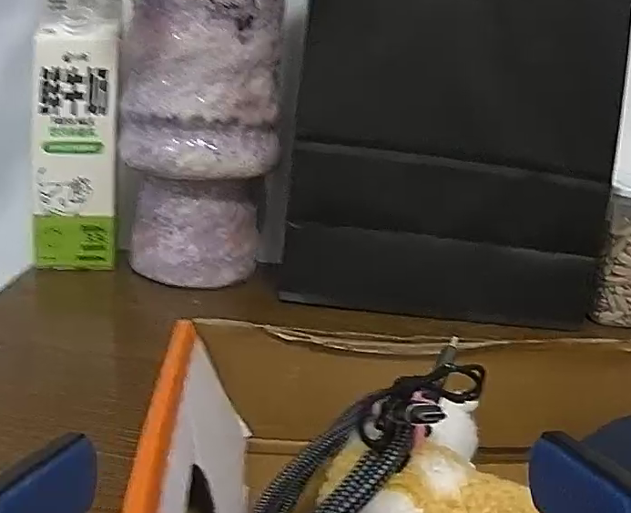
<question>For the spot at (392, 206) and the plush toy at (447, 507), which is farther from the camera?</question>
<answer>spot at (392, 206)</answer>
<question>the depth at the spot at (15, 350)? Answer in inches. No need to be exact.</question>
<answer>16</answer>
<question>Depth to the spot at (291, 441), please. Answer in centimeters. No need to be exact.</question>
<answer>33</answer>
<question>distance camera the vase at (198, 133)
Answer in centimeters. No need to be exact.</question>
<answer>50</answer>
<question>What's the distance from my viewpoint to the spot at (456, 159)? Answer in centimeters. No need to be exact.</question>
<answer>51</answer>
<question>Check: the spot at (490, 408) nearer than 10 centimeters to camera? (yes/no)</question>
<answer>no</answer>
